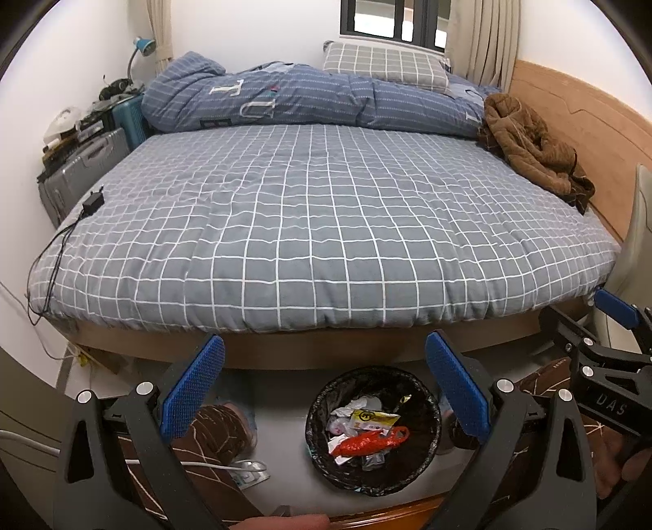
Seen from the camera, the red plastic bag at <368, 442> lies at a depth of 48.6cm.
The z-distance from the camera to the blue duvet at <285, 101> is 81.7cm.
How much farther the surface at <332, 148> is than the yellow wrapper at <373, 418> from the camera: 16.7cm.
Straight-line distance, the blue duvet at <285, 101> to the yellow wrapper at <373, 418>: 109.4cm.
